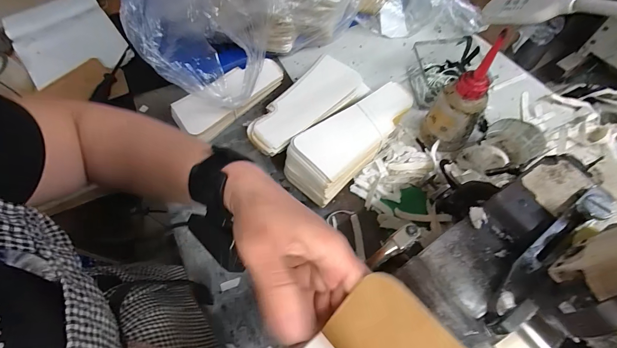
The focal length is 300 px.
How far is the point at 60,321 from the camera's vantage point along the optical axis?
15.0 centimetres

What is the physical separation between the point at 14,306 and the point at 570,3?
0.398 m

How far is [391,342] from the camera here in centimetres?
17.6

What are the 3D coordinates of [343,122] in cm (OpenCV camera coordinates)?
(4.6, -6.9, 39.9)

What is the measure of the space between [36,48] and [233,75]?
1.649 feet

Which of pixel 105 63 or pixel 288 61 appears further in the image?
pixel 105 63

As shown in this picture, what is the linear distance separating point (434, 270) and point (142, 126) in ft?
0.890

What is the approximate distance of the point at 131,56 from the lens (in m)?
0.624

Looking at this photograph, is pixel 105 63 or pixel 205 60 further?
pixel 105 63

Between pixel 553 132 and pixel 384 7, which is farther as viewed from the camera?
pixel 384 7

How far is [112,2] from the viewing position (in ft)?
2.433

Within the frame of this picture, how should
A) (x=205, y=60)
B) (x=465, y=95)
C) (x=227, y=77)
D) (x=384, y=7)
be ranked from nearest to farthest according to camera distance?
1. (x=465, y=95)
2. (x=205, y=60)
3. (x=227, y=77)
4. (x=384, y=7)

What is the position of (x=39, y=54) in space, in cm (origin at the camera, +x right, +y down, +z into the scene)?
(-57.3, -25.3, 63.5)

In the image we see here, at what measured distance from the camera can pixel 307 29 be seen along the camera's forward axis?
0.478m

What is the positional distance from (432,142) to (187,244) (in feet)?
1.207

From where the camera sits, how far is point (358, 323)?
0.184 m

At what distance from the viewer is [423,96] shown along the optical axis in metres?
0.470

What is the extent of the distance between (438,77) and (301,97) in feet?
0.761

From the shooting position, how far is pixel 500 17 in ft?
0.910

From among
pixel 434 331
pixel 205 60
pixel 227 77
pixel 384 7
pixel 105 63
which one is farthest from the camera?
pixel 105 63

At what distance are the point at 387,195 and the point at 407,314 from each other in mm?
251

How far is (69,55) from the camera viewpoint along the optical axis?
63.4cm

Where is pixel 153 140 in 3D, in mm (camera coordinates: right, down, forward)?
(-127, -28, 245)
